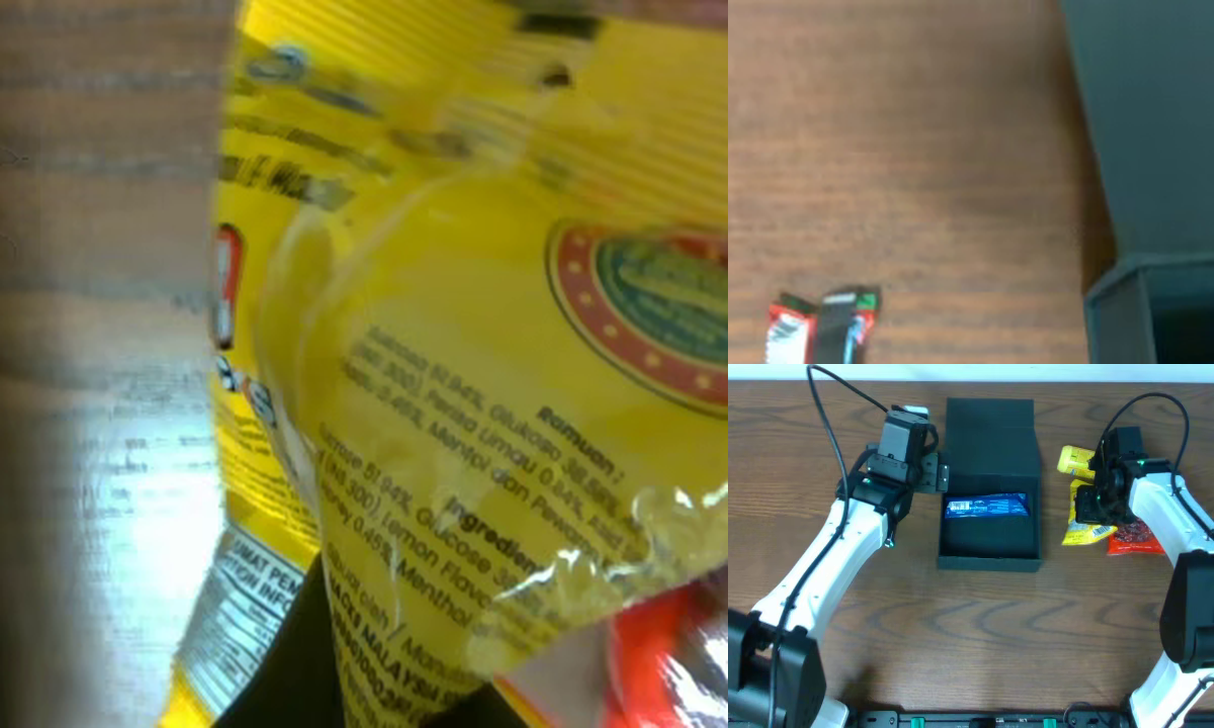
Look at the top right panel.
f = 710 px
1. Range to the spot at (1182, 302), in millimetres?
256 mm or so.
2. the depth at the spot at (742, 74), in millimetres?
Looks like 296 mm.
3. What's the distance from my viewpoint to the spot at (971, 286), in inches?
10.8 in from the camera.
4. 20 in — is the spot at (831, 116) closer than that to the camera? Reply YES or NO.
YES
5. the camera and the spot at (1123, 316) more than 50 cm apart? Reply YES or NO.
NO
